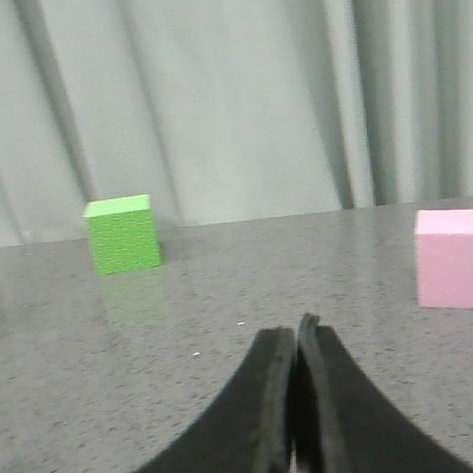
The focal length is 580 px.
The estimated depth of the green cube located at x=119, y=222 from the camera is 55.2 centimetres.
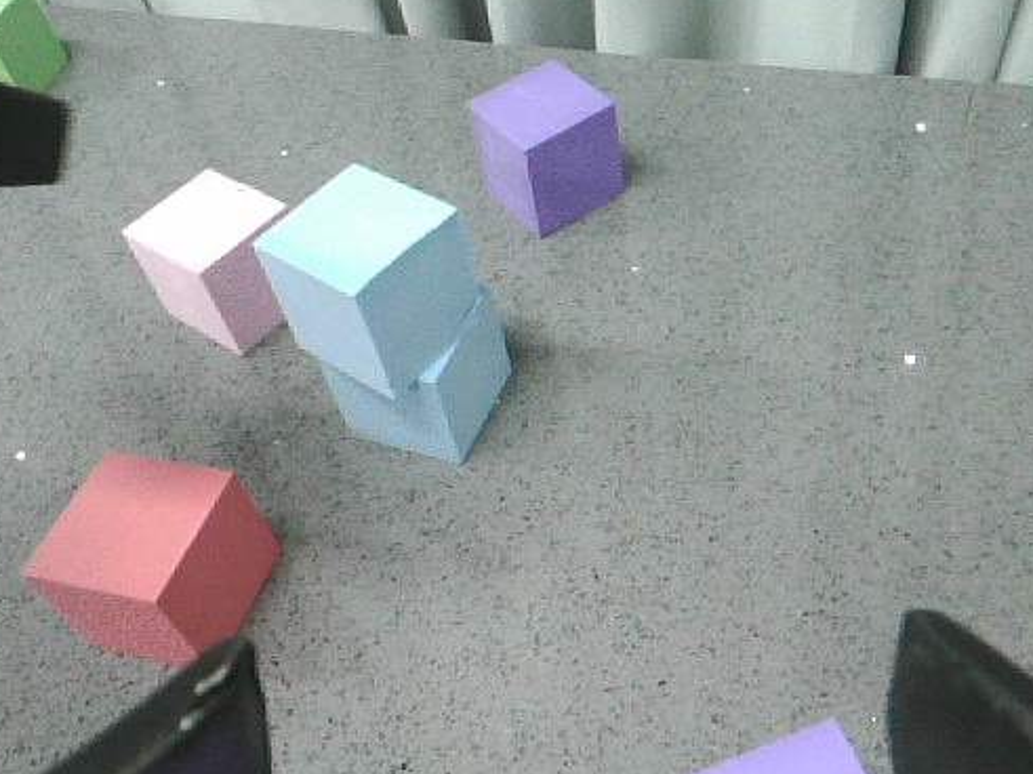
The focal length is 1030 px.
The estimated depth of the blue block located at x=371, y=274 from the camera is 39.1 centimetres.
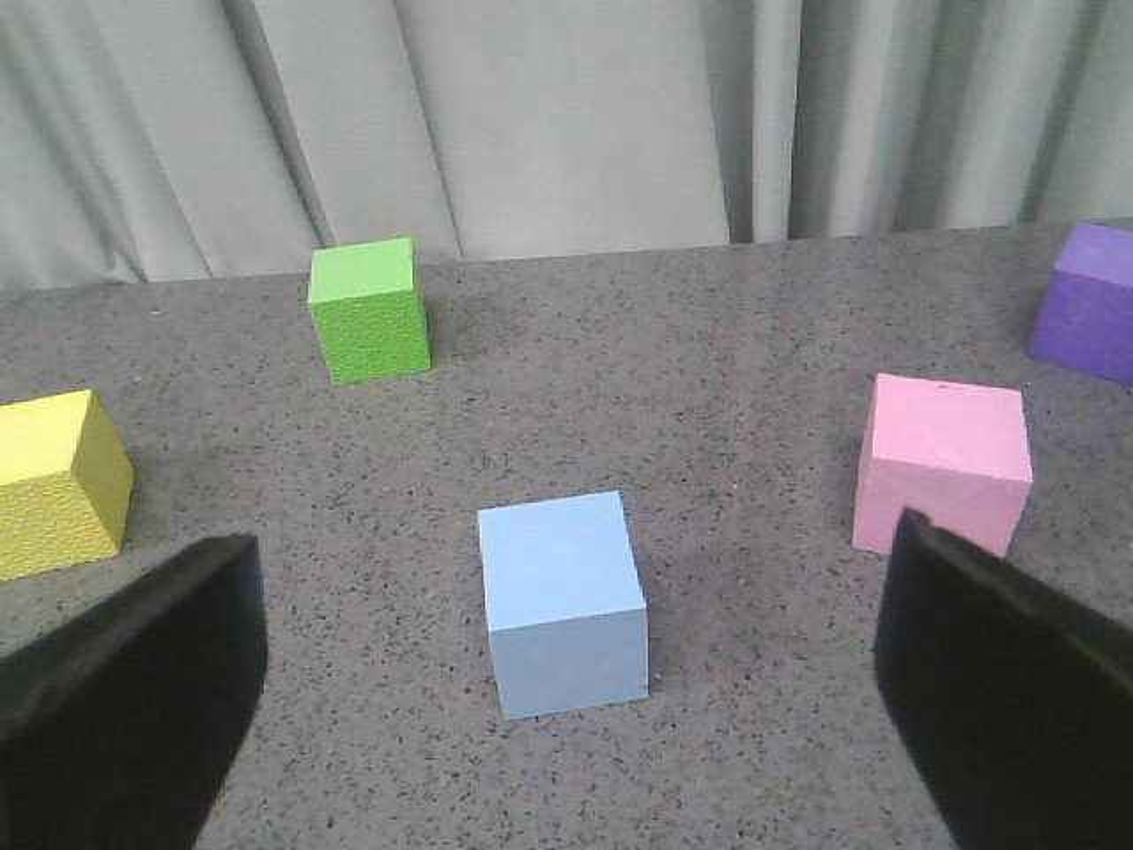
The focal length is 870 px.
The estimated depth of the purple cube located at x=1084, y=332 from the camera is 47.8 centimetres.
